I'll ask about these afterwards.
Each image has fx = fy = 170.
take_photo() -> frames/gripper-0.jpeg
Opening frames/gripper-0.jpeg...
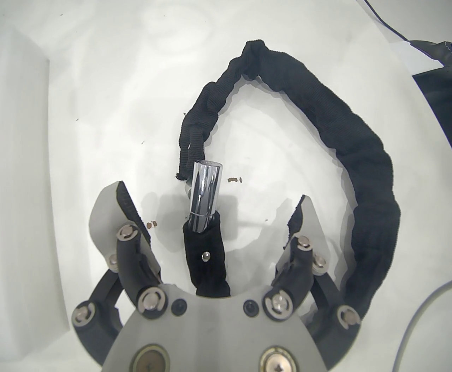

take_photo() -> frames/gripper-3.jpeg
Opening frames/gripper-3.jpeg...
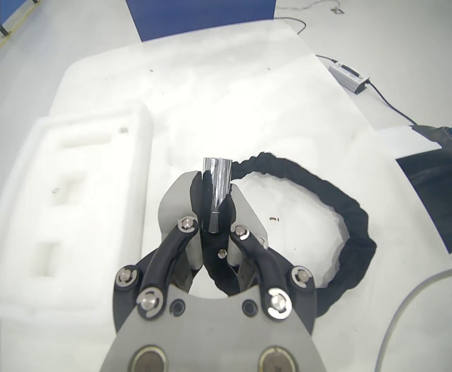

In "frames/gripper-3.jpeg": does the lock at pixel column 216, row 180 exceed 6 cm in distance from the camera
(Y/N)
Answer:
Y
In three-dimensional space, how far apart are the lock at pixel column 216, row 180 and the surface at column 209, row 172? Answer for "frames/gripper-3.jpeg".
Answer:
Approx. 0.7 cm
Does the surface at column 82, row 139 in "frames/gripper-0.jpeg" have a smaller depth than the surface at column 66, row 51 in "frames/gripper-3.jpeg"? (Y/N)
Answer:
Y
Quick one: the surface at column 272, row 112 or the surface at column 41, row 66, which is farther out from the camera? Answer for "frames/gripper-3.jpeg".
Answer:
The surface at column 41, row 66
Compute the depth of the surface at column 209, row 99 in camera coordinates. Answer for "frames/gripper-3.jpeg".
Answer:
Approx. 31.9 cm
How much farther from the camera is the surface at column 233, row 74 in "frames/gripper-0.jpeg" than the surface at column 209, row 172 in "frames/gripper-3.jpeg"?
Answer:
3.2 cm
